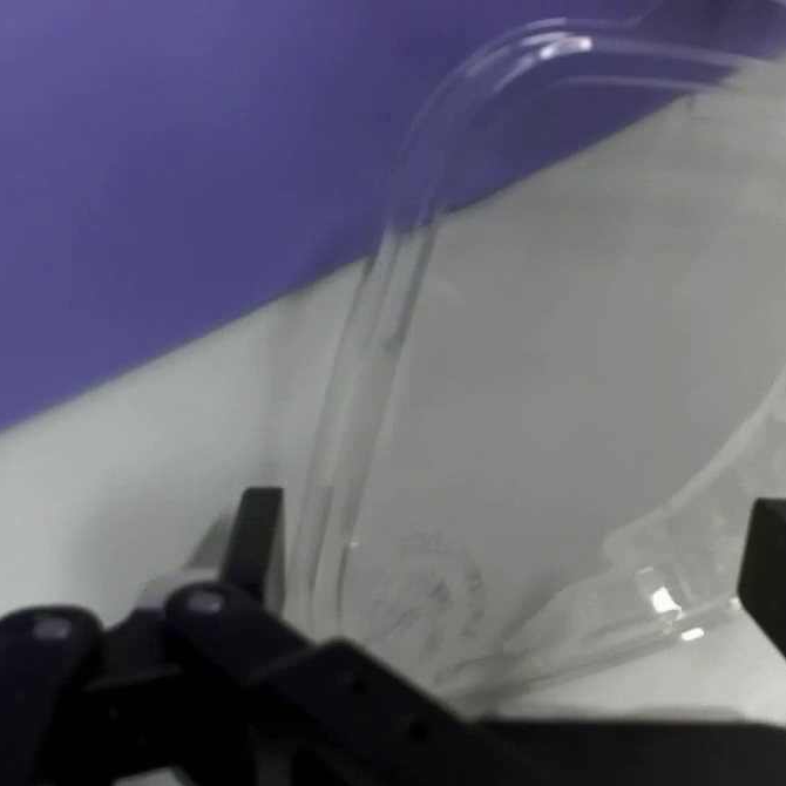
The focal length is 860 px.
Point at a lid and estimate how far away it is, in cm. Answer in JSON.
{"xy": [631, 320], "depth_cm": 21.0}
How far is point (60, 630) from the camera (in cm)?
10.6
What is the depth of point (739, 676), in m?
0.272
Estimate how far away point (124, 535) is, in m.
0.157
